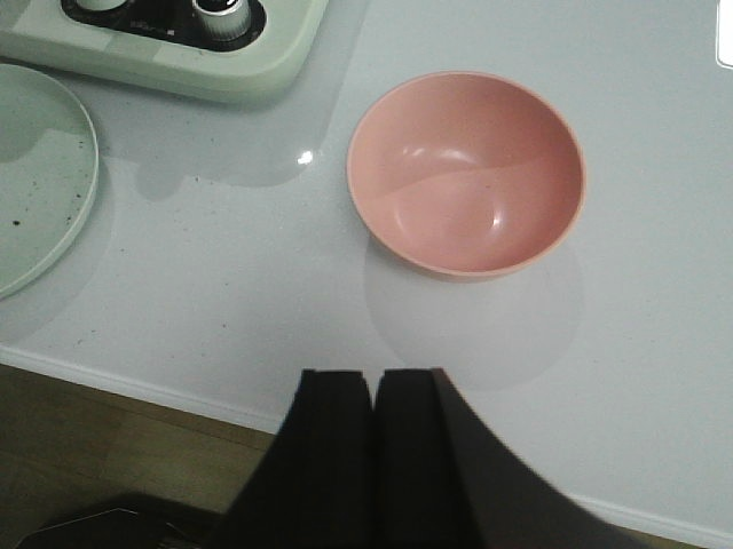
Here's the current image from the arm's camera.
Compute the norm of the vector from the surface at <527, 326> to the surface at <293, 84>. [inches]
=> Roughly 9.4 in
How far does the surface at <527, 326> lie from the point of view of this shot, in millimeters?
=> Roughly 343 mm
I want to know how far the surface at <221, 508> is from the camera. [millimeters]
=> Roughly 1011 mm
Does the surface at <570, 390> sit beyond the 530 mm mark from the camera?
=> Nope
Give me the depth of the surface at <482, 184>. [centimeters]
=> Roughly 36.7 cm
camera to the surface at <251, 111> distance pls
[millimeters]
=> Roughly 404 mm
